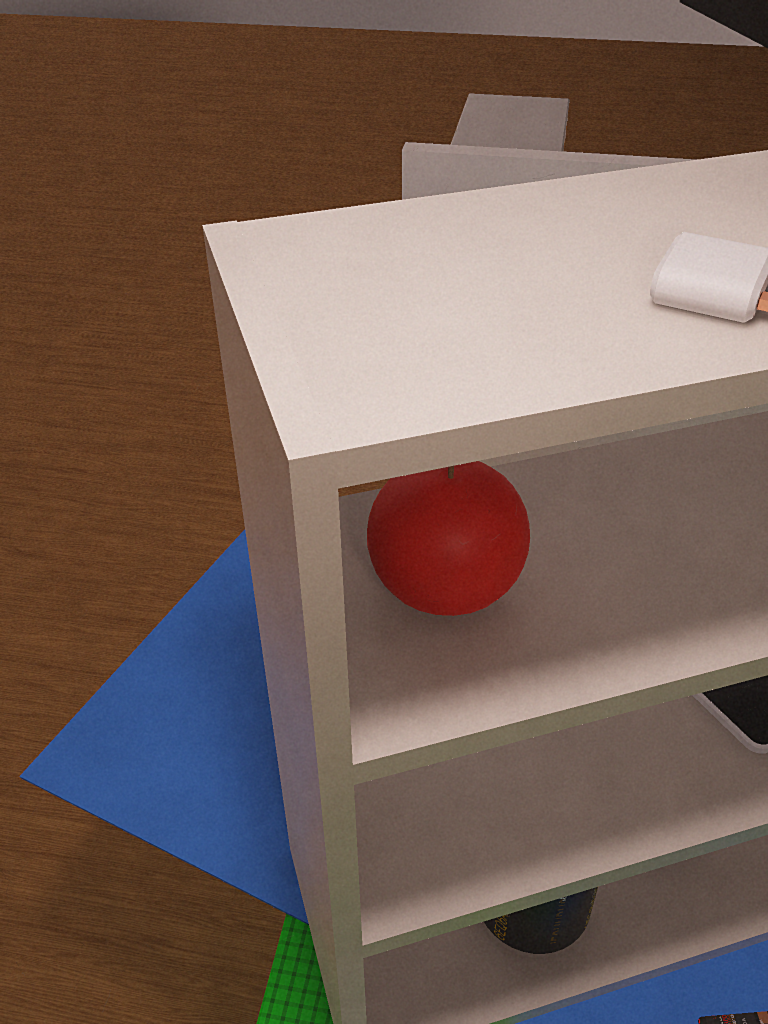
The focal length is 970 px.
The distance between the camera and the point at column 566, row 723 comes out to 0.4 m.
In this image, the depth of the point at column 33, row 329 is roughly 2.6 m.
Looking at the point at column 706, row 861 and the point at column 277, row 926, what sits nearer the lens is the point at column 706, row 861.
